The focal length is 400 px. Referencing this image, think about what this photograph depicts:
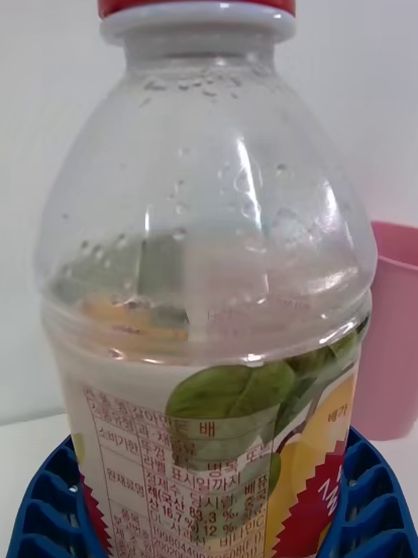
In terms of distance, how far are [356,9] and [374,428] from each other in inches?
17.36

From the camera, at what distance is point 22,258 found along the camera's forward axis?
1.195 feet

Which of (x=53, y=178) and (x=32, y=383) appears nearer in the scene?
(x=53, y=178)

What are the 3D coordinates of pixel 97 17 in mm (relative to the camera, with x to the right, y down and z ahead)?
(-86, -201, 313)

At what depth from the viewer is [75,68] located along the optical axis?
321 mm

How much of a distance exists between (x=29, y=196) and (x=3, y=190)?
0.066 ft

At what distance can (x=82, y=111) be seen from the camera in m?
0.335

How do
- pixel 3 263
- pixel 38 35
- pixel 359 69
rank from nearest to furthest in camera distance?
pixel 38 35 → pixel 3 263 → pixel 359 69

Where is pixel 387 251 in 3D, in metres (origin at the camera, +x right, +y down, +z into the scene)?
(0.231, -0.035, 0.510)

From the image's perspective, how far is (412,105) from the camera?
1.507 ft

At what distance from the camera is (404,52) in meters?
0.428

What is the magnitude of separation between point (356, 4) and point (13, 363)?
48.9 centimetres

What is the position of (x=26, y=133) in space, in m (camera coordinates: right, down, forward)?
(-0.147, -0.117, 0.326)

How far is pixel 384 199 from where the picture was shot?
0.502 metres

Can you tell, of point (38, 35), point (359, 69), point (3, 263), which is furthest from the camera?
point (359, 69)

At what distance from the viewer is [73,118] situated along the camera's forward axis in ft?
1.098

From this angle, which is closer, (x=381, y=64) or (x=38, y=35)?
(x=38, y=35)

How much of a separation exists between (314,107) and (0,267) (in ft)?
1.131

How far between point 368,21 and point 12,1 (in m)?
0.321

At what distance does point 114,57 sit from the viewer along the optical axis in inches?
12.92

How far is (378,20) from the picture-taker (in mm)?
401

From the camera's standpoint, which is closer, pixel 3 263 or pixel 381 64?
pixel 3 263

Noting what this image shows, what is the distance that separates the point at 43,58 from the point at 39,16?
2.6cm
